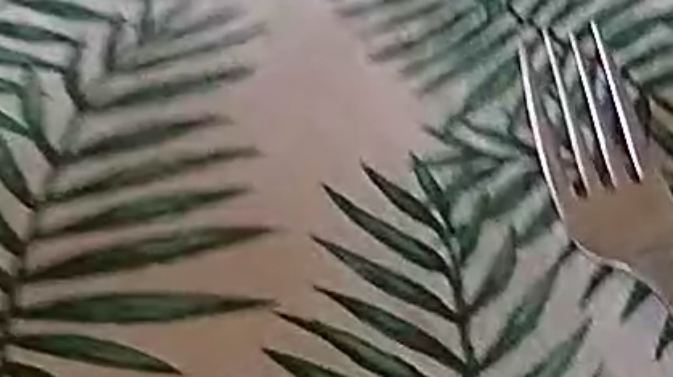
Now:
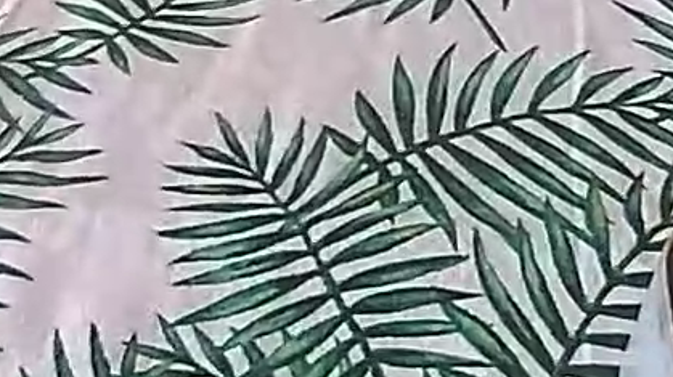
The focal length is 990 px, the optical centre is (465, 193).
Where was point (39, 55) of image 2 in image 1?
out of view
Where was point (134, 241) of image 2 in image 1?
out of view
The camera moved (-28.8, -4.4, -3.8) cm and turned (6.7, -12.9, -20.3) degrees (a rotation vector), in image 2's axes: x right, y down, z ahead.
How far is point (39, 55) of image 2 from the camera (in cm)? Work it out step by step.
Match in image 1: out of view, so can't triangulate
Depth ≈ 31.1 cm
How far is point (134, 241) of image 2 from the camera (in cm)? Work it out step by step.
Match in image 1: out of view, so can't triangulate
Depth ≈ 26.3 cm
